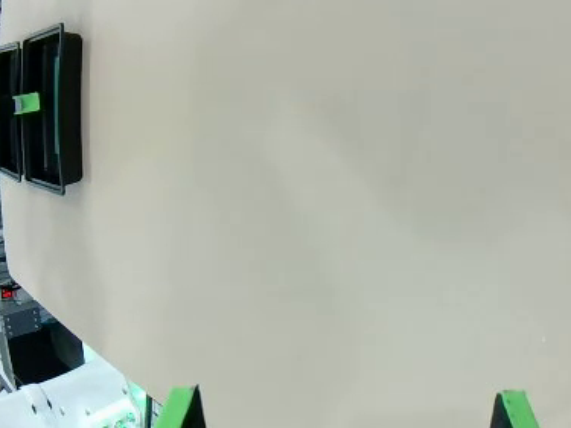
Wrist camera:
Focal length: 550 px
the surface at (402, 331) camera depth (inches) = 12.5
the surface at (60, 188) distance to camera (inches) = 23.7
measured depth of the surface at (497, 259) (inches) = 10.6
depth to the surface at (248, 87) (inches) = 15.1
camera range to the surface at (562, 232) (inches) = 9.5
